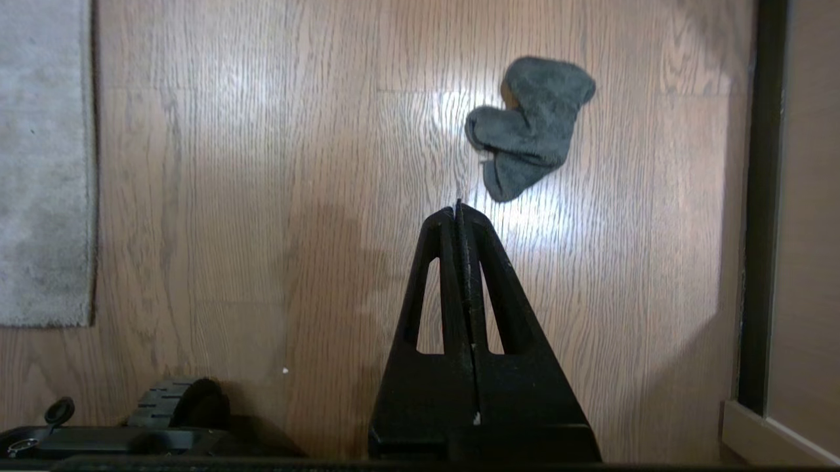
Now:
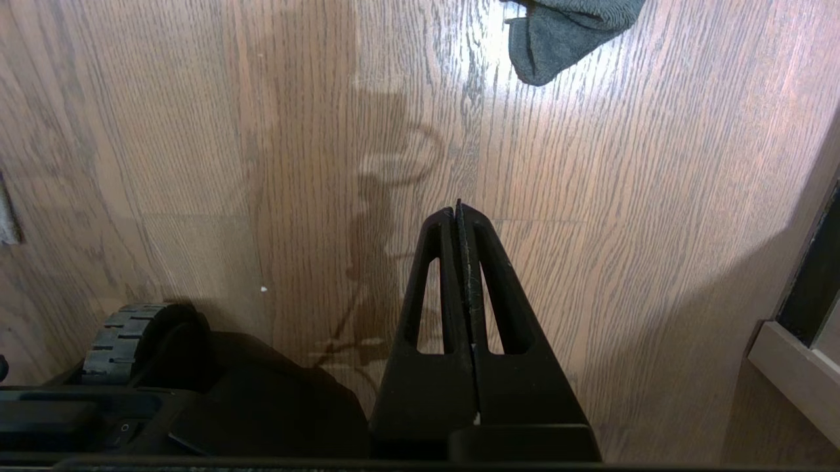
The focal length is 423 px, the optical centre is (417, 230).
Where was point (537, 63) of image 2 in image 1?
[503, 186]
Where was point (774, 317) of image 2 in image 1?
[733, 397]
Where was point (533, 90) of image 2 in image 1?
[502, 207]
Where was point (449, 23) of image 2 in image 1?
[442, 163]
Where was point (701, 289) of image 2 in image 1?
[663, 370]
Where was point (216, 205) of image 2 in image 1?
[258, 293]
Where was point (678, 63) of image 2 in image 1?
[602, 189]
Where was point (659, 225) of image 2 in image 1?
[614, 311]
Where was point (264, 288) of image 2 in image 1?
[285, 370]
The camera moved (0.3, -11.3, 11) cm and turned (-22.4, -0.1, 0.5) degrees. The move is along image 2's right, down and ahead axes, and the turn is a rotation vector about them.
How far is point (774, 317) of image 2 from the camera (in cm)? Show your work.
In image 1: (733, 397)
Lens distortion: too large to triangulate
Depth by eye ≈ 50.8 cm
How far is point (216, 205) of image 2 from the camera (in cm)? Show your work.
In image 1: (258, 293)
Lens distortion: small
With the camera's turn undone = (258, 293) rotated by (22.4, 0.1, -0.5) degrees = (256, 127)
Shift in y = 127 - 205 = -78 px
Pixels from centre = 127 - 230 = -103 px
Depth = (focal length * move down - pixels from centre * move ahead) / shift = (423 * (-11.3) - (-103) * 11) / (-78) = (-4779.9 - (-1133)) / (-78) = -3646.9 / (-78) = 46.8 cm
